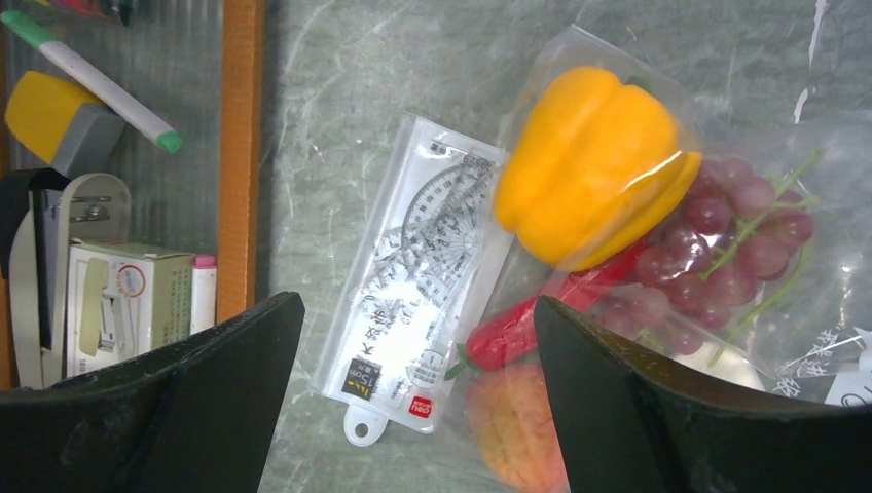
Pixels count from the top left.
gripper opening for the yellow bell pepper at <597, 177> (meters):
0.070
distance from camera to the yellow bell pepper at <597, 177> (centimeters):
17.2
